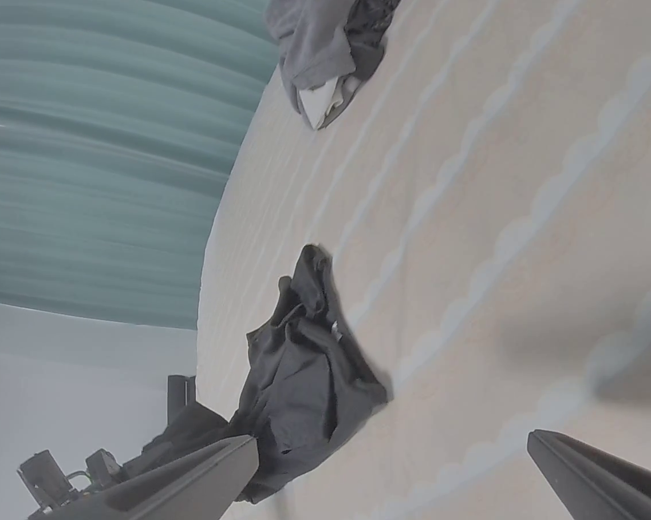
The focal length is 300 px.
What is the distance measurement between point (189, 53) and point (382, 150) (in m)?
1.52

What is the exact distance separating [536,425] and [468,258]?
0.330 ft

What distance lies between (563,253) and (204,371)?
115.4 centimetres

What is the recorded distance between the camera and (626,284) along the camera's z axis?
8.3 cm

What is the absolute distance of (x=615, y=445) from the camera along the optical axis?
70mm

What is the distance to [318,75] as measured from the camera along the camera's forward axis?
330 millimetres

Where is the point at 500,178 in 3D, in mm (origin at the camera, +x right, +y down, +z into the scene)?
(100, -50, 152)

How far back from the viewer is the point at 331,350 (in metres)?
0.25

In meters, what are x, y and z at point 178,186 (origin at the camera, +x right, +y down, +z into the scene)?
(-0.903, -0.450, 1.760)

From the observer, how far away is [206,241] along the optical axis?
2.10m

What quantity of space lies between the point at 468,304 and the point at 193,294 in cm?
259.2

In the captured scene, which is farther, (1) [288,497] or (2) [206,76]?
(2) [206,76]

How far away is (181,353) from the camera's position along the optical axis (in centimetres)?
251.6

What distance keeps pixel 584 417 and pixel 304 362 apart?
9.50 inches

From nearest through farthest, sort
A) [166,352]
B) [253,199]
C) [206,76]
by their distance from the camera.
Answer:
[253,199]
[206,76]
[166,352]

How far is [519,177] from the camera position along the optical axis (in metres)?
0.14

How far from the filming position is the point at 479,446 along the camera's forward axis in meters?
0.13

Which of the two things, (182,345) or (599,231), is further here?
(182,345)

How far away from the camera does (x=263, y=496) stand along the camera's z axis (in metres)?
0.36

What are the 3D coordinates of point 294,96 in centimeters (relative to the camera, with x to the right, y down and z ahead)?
(-5.9, -27.1, 47.2)

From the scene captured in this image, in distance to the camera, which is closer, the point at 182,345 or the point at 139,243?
the point at 139,243

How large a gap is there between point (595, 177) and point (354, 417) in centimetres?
22.7

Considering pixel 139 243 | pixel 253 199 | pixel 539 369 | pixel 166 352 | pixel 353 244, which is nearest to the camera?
pixel 539 369
